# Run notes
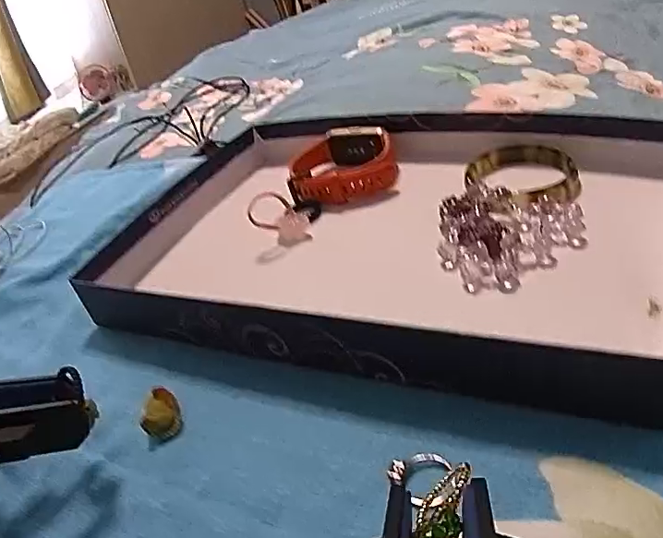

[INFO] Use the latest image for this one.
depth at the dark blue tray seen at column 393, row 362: 7.7 inches.
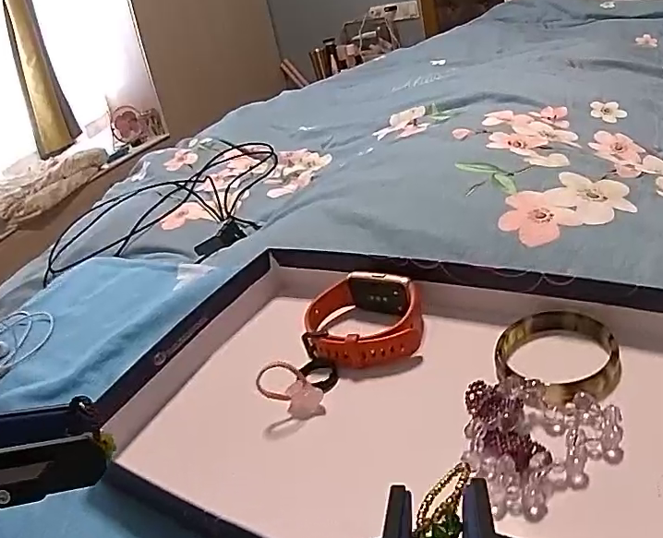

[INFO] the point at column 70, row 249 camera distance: 38.2 inches.
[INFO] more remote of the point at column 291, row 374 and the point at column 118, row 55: The point at column 118, row 55.
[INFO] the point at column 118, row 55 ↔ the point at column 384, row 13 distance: 48.7 inches.
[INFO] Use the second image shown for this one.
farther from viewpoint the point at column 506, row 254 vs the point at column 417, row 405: The point at column 506, row 254.
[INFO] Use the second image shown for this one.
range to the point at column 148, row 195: 40.3 inches.
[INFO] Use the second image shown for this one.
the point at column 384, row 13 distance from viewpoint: 96.9 inches.
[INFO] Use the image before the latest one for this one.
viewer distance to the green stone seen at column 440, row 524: 4.6 inches.
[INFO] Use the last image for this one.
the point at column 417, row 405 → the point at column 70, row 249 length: 35.0 inches.
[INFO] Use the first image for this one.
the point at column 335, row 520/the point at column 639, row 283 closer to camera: The point at column 335, row 520.
